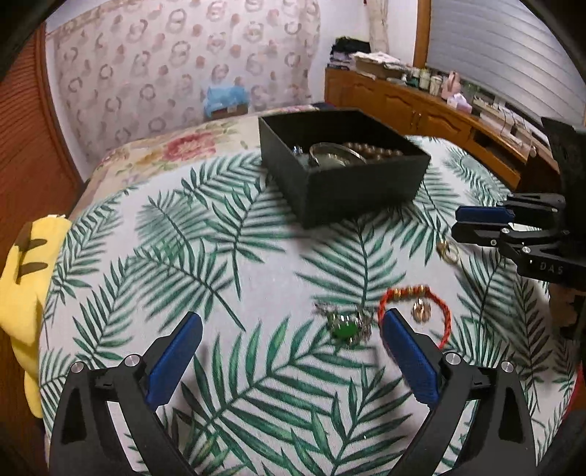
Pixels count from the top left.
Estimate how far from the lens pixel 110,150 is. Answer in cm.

134.2 cm

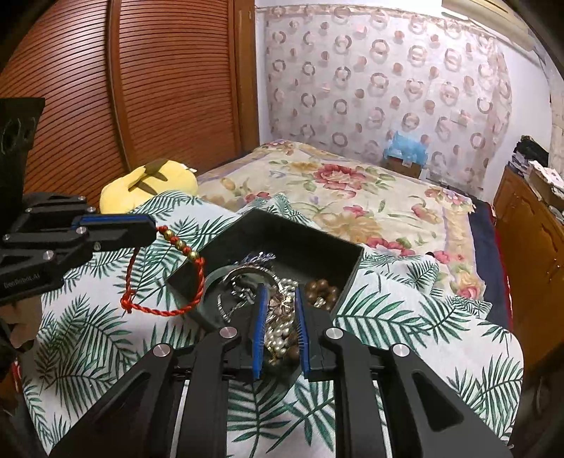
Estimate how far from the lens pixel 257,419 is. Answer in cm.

12.4 cm

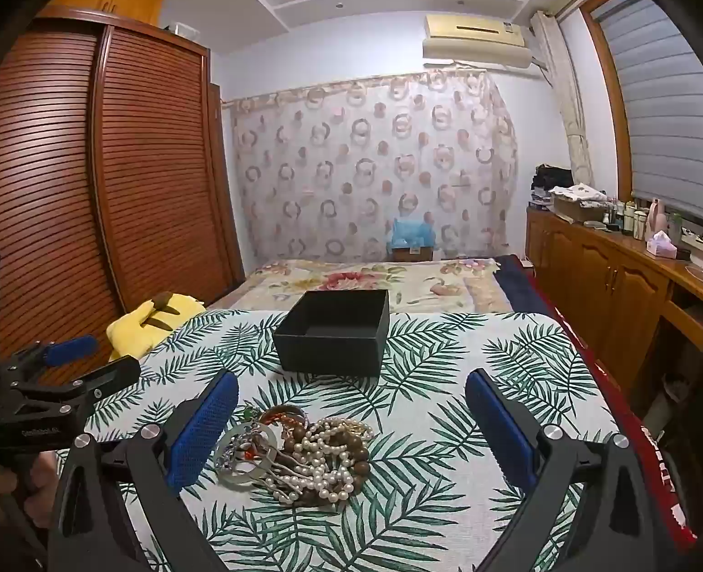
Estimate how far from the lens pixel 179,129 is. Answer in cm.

97.3 cm

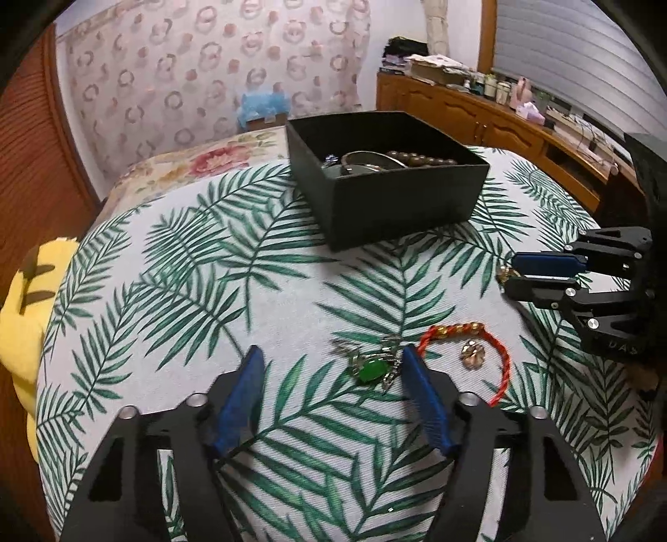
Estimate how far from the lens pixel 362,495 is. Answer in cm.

8.4 cm

